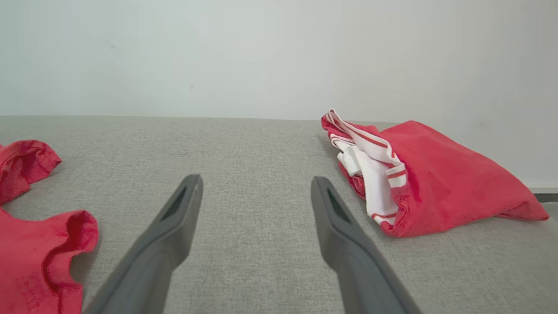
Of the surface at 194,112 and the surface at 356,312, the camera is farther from the surface at 194,112.
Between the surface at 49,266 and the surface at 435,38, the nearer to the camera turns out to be the surface at 49,266.
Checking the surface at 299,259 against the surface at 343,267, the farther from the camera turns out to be the surface at 299,259.
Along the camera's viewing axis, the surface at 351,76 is 24.3 in out.
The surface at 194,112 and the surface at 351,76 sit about 14.3 in from each other.
